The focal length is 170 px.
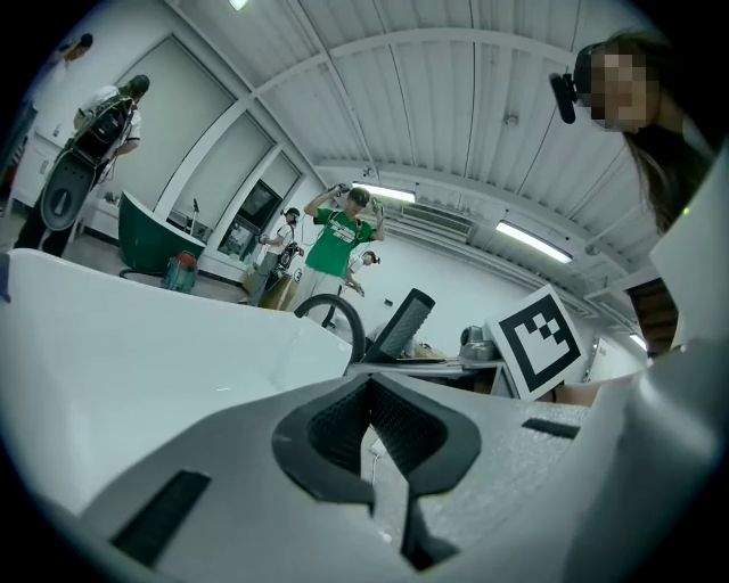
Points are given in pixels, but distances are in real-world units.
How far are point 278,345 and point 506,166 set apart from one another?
285.0 centimetres

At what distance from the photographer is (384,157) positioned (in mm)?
2272

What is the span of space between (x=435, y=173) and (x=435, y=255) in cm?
174.8

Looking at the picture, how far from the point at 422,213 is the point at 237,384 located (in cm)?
331.8

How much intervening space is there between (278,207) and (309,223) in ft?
2.694

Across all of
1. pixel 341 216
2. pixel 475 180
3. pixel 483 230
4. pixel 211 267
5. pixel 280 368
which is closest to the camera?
pixel 280 368

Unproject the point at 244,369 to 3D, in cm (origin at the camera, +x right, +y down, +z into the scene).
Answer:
(-68.3, 45.4, 79.8)

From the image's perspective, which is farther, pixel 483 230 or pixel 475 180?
pixel 483 230

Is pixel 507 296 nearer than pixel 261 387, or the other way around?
pixel 261 387

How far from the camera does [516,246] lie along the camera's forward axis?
2467 millimetres

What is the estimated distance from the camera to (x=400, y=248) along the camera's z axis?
12.140 feet

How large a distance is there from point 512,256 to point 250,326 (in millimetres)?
4098

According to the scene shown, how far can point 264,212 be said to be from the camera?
9.598 ft

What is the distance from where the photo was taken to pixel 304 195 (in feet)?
10.830

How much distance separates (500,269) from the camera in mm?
2901

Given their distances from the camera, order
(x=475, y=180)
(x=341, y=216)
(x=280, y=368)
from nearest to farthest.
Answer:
1. (x=280, y=368)
2. (x=341, y=216)
3. (x=475, y=180)

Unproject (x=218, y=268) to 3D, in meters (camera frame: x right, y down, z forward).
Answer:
(-2.513, -0.355, 2.389)

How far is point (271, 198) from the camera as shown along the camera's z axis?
2.891 metres

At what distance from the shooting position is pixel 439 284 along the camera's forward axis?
10.887 ft

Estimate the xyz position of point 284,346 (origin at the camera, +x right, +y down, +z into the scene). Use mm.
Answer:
(-542, 384, 1047)

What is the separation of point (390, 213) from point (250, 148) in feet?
9.593

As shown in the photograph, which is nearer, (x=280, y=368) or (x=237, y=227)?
(x=280, y=368)

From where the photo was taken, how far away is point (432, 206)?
264.4cm
